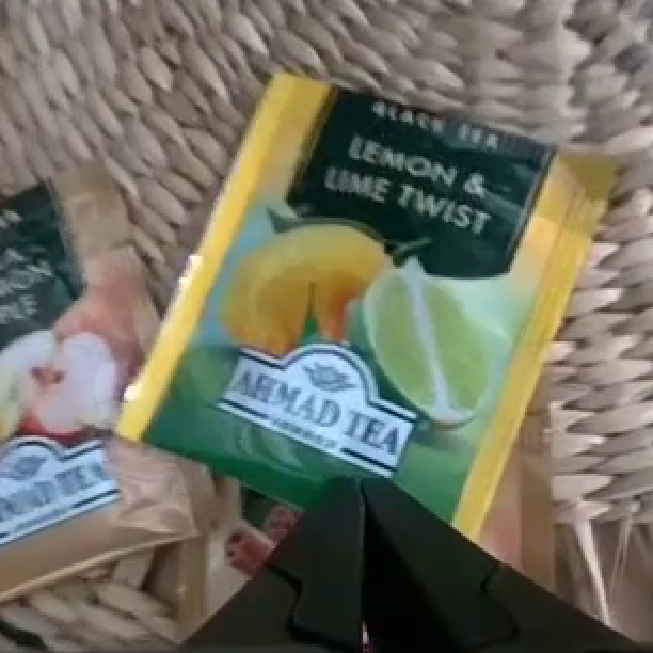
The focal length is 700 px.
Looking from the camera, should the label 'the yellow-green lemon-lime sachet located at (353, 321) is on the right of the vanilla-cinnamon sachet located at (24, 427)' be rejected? no
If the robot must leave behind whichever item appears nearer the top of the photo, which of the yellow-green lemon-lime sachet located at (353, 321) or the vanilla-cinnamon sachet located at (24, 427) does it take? the vanilla-cinnamon sachet
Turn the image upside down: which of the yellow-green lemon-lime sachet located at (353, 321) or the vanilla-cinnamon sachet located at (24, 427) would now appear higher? the vanilla-cinnamon sachet
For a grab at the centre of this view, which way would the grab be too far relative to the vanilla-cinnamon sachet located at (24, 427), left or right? right
